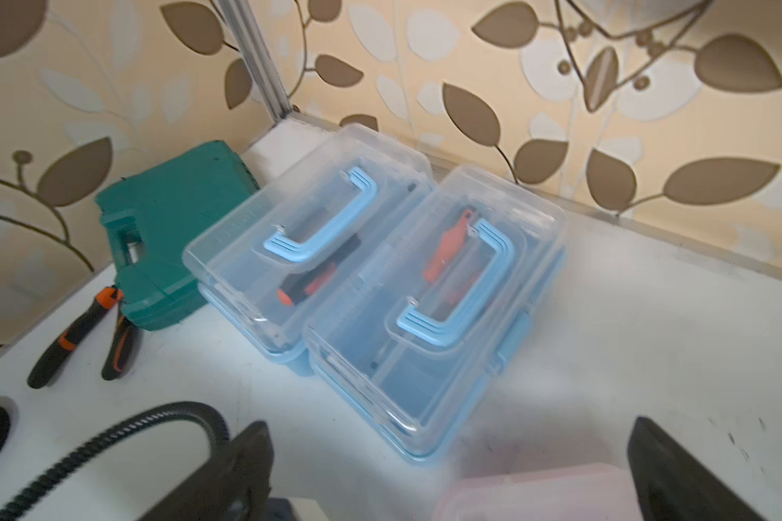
How far does the arm still need to advance before the fingertips are even with the handle seen at (295,251)?
10.1in
How far to the side of the end effector does the handle seen at (295,251) lie?
5.8in to the left
How far past the fingertips, in the pointing direction, is the lid seen at (403,338)?
7.1in
